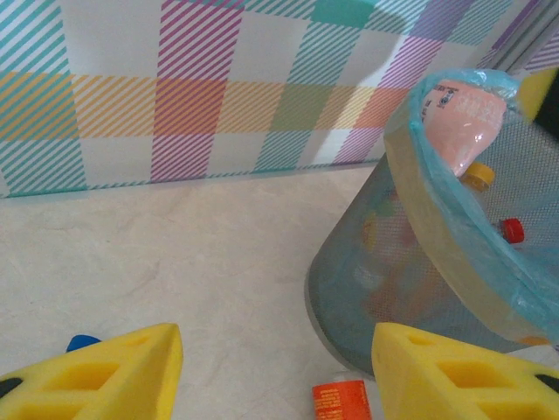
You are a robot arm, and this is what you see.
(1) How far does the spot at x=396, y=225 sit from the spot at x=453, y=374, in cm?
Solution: approx 24.1 centimetres
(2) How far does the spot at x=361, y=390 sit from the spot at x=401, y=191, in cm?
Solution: approx 22.7 centimetres
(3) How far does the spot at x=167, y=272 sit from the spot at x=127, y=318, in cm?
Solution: approx 7.2 centimetres
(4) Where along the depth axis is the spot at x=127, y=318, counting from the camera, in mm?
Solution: It's 384 millimetres away.
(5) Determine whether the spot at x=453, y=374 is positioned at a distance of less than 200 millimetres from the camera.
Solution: yep
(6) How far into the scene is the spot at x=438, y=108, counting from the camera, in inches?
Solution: 11.3 inches or so.
